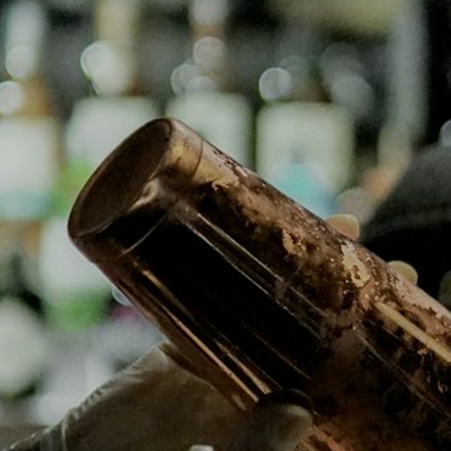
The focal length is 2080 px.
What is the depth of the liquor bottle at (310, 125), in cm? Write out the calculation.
Edges: (305, 33), (305, 207)
Physical size ≈ 25.2 cm
Size in pixels = 207 − 33 = 174 px
Depth = focal length × physical size / size in pixels = 2080 × 25.2 / 174 = 301.2 cm
